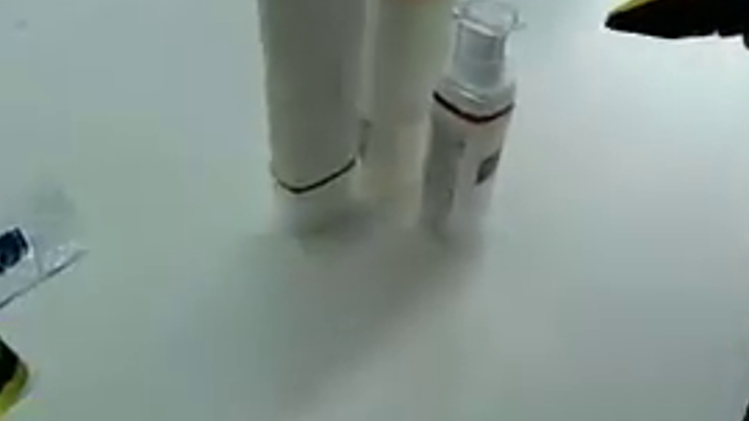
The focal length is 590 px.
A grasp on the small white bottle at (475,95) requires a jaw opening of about 3.2cm.
